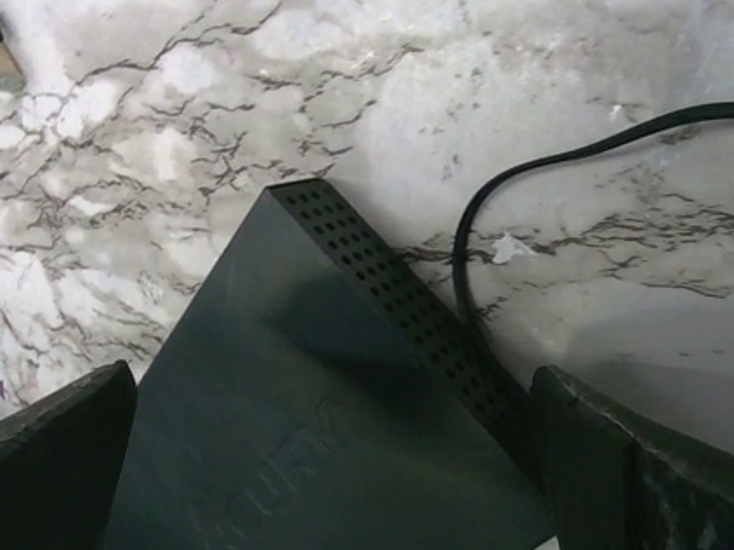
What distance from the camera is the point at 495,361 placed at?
0.16m

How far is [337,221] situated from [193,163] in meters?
0.06

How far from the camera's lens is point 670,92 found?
0.443 ft

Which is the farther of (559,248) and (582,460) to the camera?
(559,248)

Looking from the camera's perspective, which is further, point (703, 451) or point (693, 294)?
point (693, 294)

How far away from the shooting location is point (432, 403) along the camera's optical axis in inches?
5.80

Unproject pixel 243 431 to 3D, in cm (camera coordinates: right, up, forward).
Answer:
(-3.3, -4.1, 17.8)

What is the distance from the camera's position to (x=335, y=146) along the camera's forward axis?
0.18 meters

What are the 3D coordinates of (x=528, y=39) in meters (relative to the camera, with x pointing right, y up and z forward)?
(0.034, 0.050, 0.147)

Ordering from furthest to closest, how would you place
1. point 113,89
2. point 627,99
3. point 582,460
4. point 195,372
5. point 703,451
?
point 113,89 → point 195,372 → point 627,99 → point 582,460 → point 703,451

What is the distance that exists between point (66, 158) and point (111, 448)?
133mm

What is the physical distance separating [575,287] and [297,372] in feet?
0.22

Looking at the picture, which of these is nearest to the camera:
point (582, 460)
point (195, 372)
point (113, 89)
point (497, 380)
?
point (582, 460)

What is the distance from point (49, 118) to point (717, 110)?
204mm

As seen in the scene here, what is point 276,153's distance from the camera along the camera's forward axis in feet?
0.61

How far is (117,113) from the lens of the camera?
0.21 m

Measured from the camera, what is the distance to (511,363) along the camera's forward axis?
0.538 ft

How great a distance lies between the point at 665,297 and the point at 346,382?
7.2 cm

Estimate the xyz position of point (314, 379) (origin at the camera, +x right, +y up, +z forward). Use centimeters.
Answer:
(-1.2, -2.5, 16.2)

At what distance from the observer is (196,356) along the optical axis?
0.593 ft

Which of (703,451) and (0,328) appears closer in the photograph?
(703,451)

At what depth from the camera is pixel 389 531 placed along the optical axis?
16.1cm

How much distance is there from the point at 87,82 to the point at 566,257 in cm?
16.1
